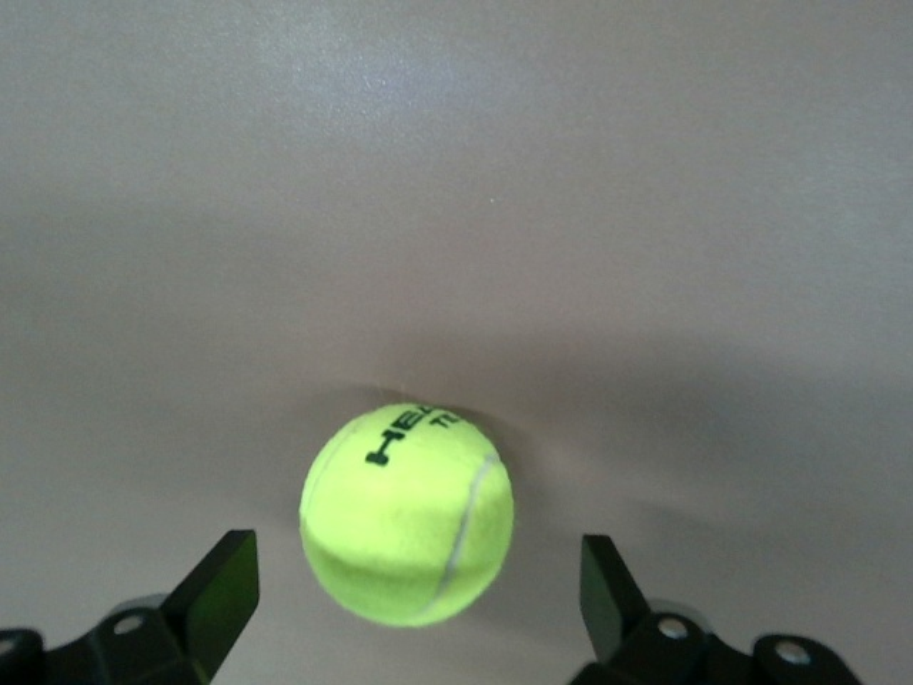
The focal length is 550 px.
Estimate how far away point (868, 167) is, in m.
0.17
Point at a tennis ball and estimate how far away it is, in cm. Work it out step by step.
Position in the image: (407, 498)
Opposite edges: (406, 404), (406, 625)
Size in pixels = 625 - 404 = 221 px
Physical size ~ 6.0 cm
Depth = focal length * physical size / size in pixels = 550 * 6.0 / 221 = 14.9 cm
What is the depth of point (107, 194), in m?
0.19
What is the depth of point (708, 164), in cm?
17.4
